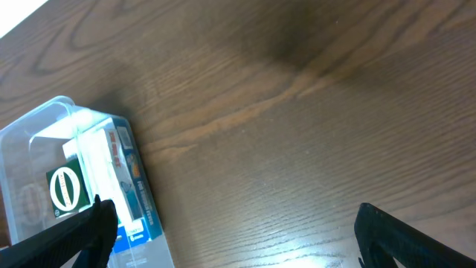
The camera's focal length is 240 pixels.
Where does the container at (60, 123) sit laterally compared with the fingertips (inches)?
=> Left 8.8 inches
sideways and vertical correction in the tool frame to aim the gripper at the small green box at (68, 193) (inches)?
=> Left 8.4 inches; down 5.0 inches
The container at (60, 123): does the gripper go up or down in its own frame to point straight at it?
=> Down
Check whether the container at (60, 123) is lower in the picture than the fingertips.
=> No
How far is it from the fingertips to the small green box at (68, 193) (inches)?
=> 11.9 inches
